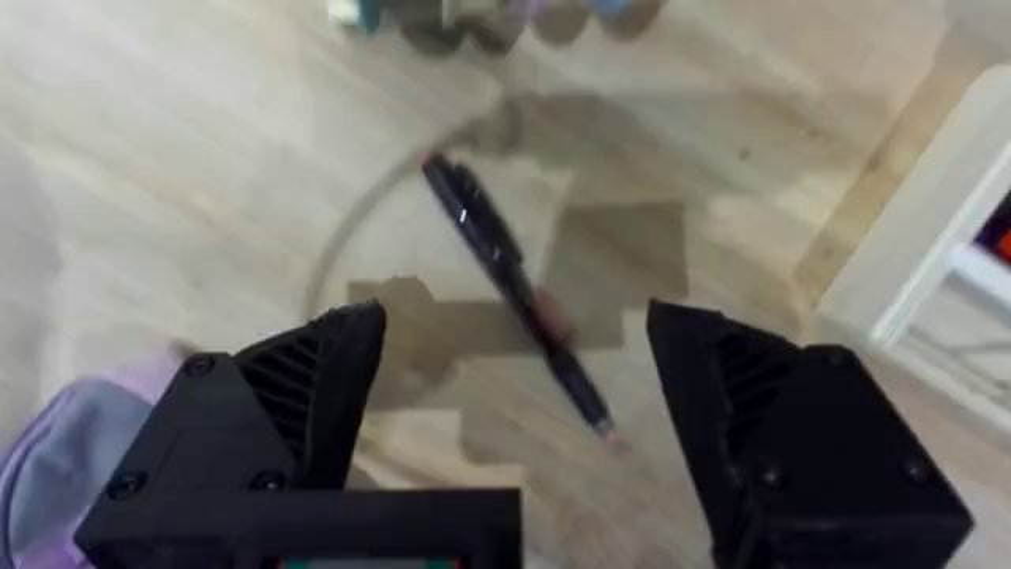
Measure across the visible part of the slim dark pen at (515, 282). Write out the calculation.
Actual span ~ 14.3 cm
Edges: (435, 154), (614, 440)
Apparent span = sqrt((614 - 435)**2 + (440 - 154)**2) = 337 px
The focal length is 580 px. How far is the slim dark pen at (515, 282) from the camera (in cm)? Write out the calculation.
Depth = focal length * actual span / apparent span = 580 * 14.3 / 337 = 24.6 cm
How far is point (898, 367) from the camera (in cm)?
24.4
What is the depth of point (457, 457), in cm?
25.5
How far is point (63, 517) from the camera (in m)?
0.183
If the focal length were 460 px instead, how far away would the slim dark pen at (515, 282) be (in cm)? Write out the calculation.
Depth = focal length * actual span / apparent span = 460 * 14.3 / 337 = 19.5 cm
